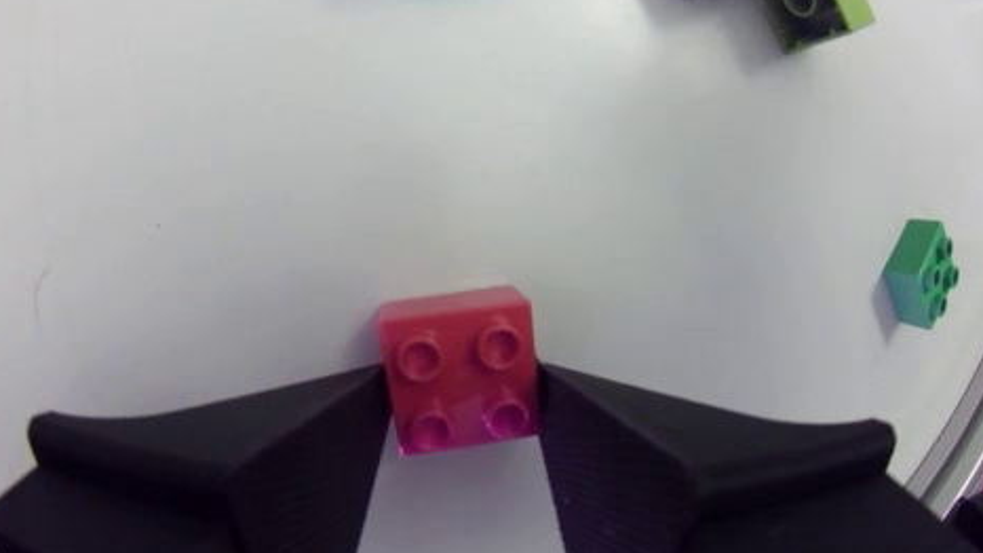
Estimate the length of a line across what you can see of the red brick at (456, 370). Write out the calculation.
Real size ≈ 3.1 cm
Edges: (387, 380), (534, 360)
Apparent size = √((534 - 387)² + (380 - 360)²) = 148 px
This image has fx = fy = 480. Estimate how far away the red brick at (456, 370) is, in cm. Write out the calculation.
Depth = focal length × real size / apparent size = 480 × 3.1 / 148 = 10.1 cm
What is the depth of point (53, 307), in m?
0.102
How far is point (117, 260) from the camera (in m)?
0.104
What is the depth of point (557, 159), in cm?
11.5
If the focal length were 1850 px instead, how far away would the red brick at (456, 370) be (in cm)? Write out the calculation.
Depth = focal length × real size / apparent size = 1850 × 3.1 / 148 = 38.8 cm
